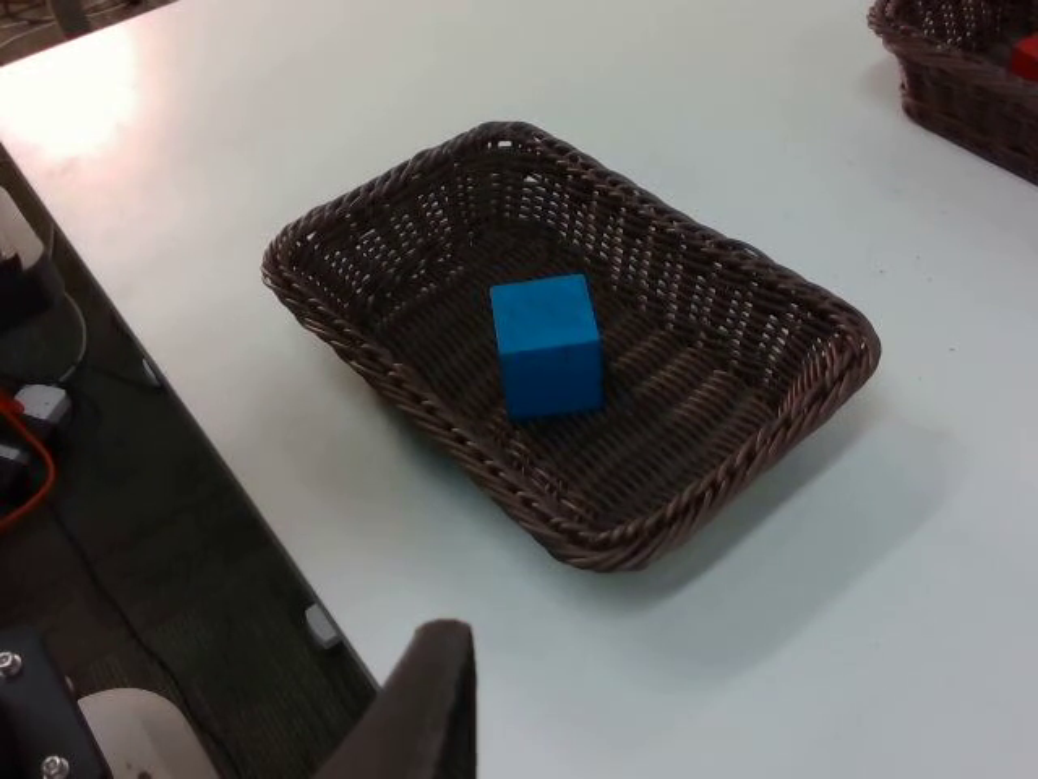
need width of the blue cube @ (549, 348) 49 mm.
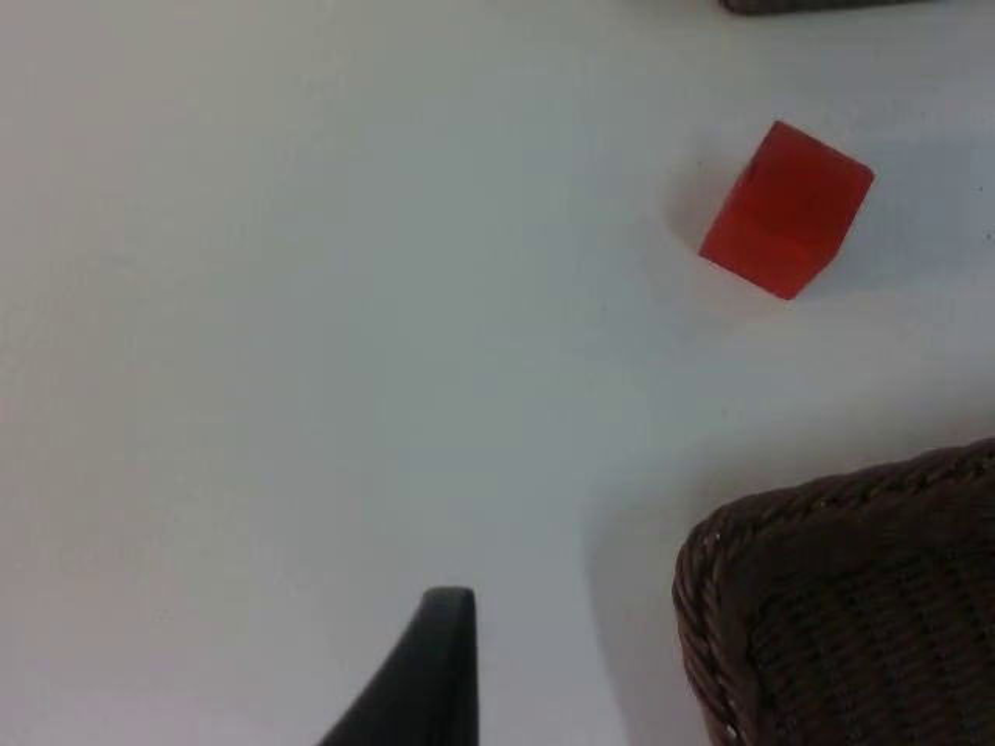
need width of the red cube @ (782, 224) 51 mm.
